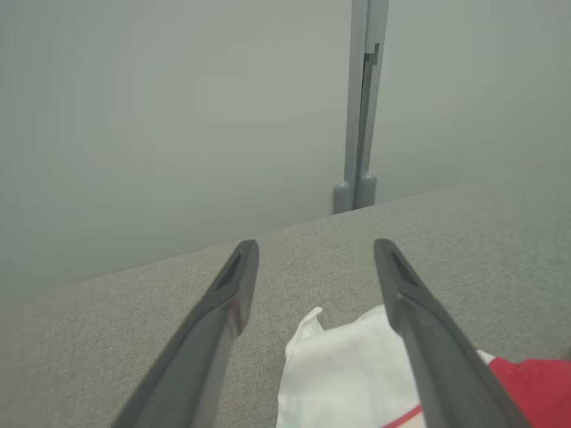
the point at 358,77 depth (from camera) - 0.532 m
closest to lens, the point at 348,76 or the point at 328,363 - The point at 328,363
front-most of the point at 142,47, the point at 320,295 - The point at 320,295
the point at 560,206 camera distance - 0.320 m
